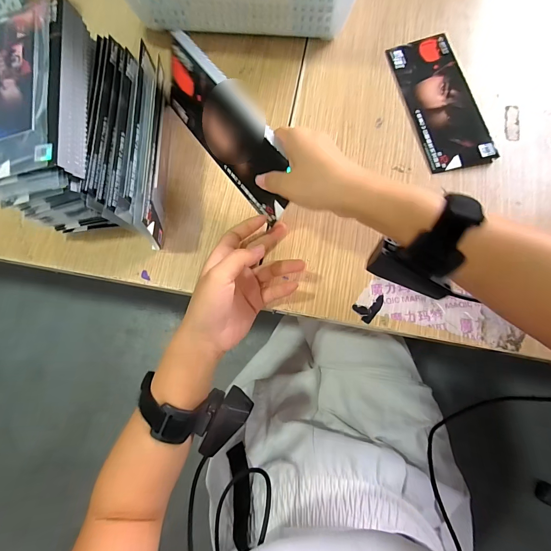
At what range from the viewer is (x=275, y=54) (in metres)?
0.41

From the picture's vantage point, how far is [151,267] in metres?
0.34

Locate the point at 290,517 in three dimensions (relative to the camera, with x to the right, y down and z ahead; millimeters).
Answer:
(18, 277, 344)

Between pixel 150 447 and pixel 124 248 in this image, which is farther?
pixel 124 248

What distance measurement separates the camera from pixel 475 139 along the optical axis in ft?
1.16

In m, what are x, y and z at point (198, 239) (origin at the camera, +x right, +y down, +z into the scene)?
(-0.088, -0.041, 0.343)

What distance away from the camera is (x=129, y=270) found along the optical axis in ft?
1.10

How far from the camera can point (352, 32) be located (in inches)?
16.32

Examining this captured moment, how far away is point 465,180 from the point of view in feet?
1.16

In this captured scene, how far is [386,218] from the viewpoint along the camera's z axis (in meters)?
0.22

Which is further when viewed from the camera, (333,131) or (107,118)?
(333,131)

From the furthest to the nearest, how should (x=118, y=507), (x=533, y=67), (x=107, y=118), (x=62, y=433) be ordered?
1. (x=62, y=433)
2. (x=533, y=67)
3. (x=107, y=118)
4. (x=118, y=507)

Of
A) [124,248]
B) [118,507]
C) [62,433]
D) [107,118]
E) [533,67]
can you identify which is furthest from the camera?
[62,433]

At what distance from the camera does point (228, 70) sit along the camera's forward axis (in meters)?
0.40

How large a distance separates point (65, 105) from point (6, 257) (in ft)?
0.65

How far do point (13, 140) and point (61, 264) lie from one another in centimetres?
13.6

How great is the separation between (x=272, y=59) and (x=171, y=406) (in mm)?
442

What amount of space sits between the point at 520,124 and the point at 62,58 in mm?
509

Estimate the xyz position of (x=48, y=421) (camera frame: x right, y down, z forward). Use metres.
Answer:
(-0.788, 0.508, 1.042)

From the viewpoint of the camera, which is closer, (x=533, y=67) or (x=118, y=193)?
(x=118, y=193)

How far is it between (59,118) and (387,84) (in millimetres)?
375

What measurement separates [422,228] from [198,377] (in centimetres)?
21.9

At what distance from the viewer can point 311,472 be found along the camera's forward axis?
0.37 m
